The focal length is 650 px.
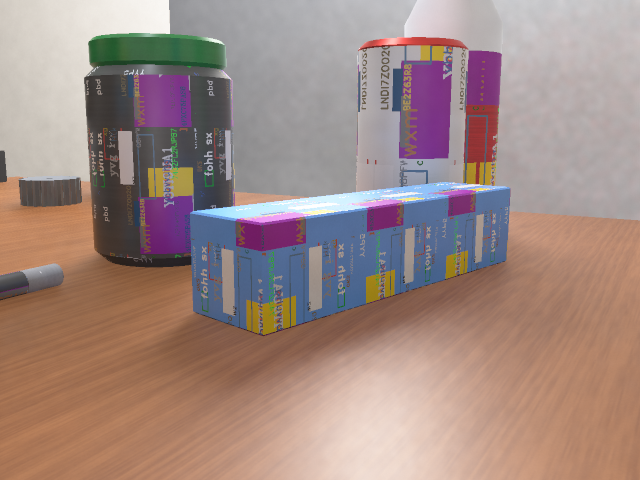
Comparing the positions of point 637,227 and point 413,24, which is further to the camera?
point 637,227

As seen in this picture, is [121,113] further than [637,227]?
No

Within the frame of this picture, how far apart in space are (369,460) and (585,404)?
68 millimetres

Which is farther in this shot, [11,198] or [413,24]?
[11,198]

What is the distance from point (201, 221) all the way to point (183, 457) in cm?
11.5

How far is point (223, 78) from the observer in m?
0.341

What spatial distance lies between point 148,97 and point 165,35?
32 millimetres

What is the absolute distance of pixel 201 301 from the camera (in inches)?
10.02

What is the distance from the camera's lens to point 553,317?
25.6 cm

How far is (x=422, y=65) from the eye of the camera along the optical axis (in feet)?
1.187

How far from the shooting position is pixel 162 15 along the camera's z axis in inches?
131.86

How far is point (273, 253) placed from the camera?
0.229 meters

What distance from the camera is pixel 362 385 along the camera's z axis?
0.621 feet

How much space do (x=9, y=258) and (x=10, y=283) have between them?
0.095 m

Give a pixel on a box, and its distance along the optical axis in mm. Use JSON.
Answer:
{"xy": [340, 250], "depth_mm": 255}

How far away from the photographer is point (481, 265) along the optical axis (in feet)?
1.106

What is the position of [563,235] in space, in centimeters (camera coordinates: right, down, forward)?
(16.5, -0.3, 43.9)

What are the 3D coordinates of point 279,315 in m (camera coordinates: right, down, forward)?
(-0.015, 0.027, 0.235)

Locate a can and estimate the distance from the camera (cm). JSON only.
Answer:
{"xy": [410, 112], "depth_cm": 36.7}
